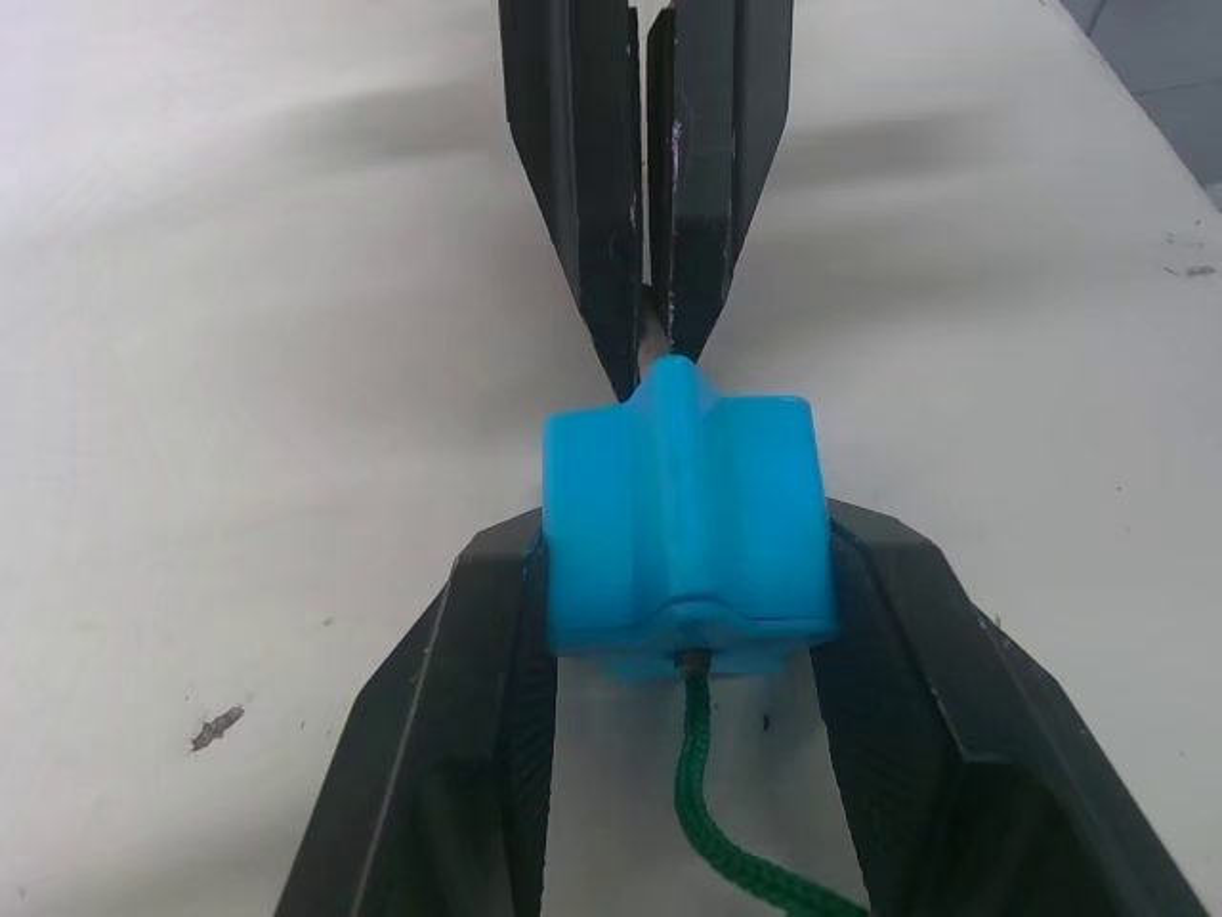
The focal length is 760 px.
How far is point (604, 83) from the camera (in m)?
0.088
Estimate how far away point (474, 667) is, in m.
0.063
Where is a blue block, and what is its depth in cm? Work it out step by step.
Position in the image: (680, 532)
Endpoints: (682, 355), (692, 647)
Size in pixels = √((692 − 682)² + (647 − 355)²) = 292 px
Real size ≈ 3.1 cm
Depth = focal length × real size ÷ size in pixels = 760 × 3.1 ÷ 292 = 8.1 cm
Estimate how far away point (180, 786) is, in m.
0.095
